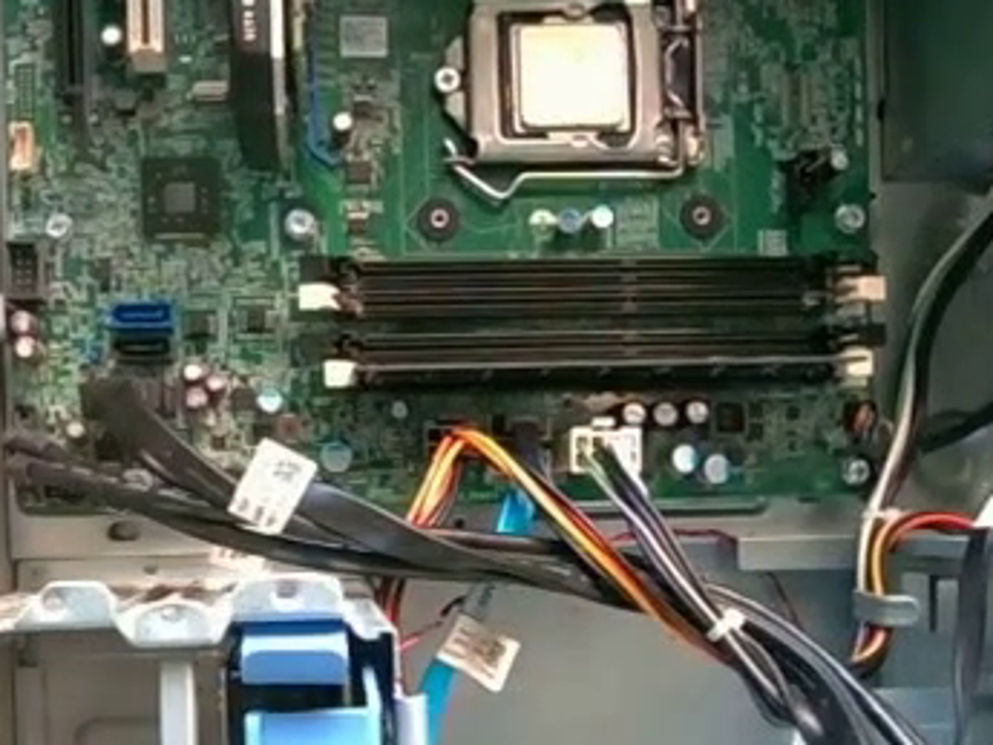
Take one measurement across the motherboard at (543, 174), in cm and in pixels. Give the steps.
Physical size ~ 24.3 cm
Opposite edges: (7, 174), (870, 174)
Apparent size = 870 - 7 = 863 px
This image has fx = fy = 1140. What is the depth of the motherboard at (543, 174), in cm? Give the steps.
Distance = focal length * physical size / apparent size = 1140 * 24.3 / 863 = 32.1 cm
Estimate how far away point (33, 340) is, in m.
0.303
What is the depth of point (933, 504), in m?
0.338
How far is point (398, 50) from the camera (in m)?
0.316
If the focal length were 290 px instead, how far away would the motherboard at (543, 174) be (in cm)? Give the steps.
Distance = focal length * physical size / apparent size = 290 * 24.3 / 863 = 8.2 cm
